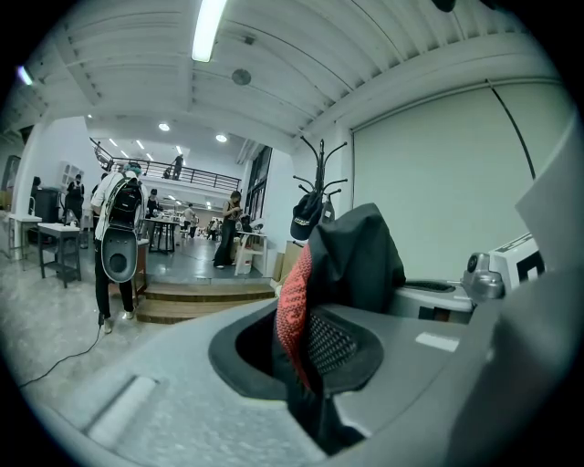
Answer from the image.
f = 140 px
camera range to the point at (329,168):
5.2 ft
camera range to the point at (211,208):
14.5 ft
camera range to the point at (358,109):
4.0 ft
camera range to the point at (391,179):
3.7 ft
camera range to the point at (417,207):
3.0 ft
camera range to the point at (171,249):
8.8 ft
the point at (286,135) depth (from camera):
7.4 ft
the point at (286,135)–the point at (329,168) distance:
4.4 ft
